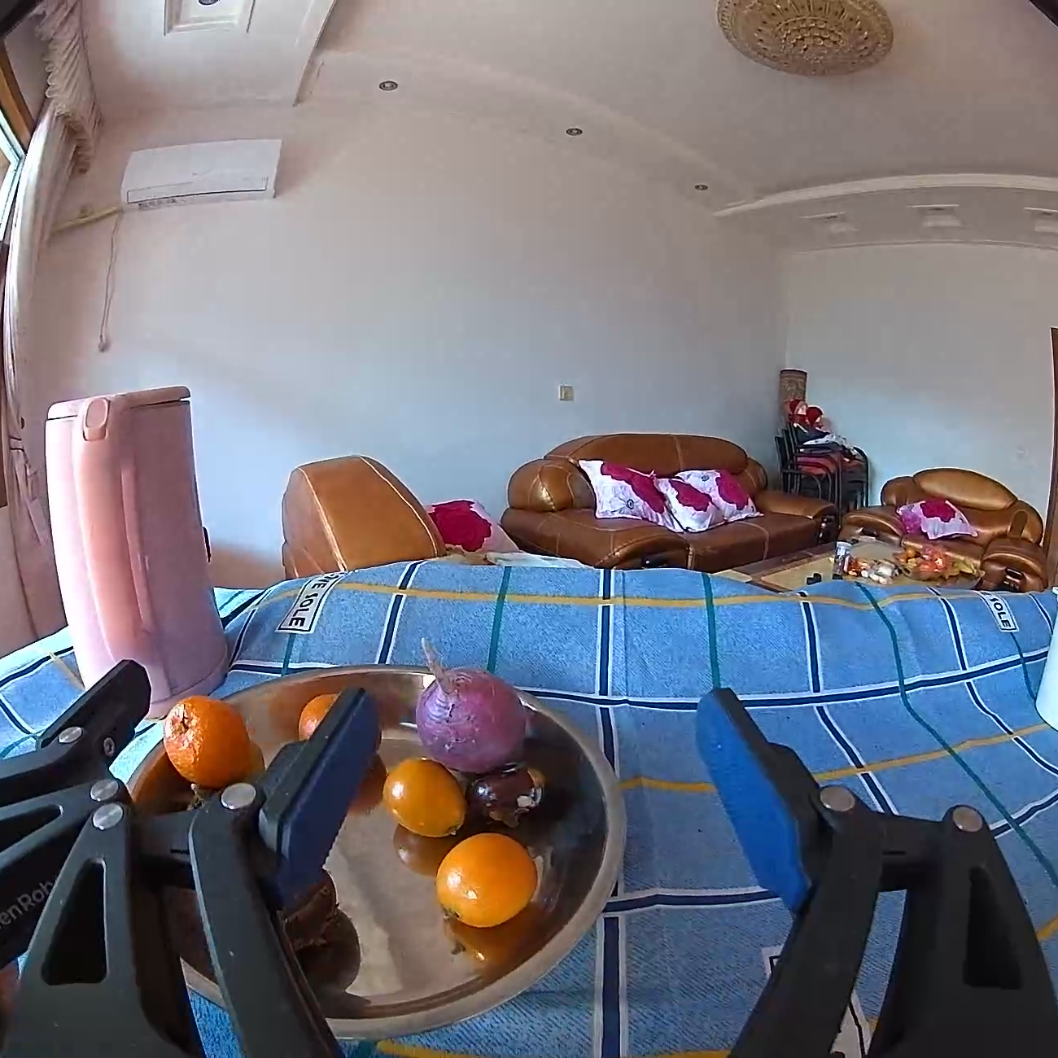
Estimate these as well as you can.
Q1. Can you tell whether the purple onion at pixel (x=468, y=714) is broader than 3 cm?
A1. yes

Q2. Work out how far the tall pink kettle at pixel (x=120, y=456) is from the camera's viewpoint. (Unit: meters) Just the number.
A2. 0.20

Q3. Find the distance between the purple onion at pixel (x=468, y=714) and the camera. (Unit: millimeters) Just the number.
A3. 210

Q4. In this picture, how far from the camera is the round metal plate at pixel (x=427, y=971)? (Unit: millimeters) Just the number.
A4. 136

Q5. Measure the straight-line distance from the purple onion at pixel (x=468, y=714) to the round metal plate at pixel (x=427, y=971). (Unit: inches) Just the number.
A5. 4

